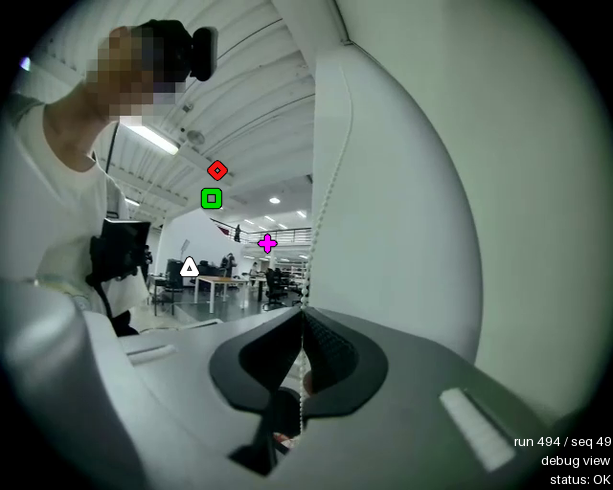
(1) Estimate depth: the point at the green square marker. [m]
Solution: Around 2.33 m
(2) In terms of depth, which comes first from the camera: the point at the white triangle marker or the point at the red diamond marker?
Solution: The point at the red diamond marker
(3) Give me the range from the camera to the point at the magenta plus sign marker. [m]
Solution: Around 4.79 m
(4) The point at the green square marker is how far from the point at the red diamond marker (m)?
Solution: Around 0.69 m
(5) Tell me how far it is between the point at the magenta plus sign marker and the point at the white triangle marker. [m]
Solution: Around 2.61 m
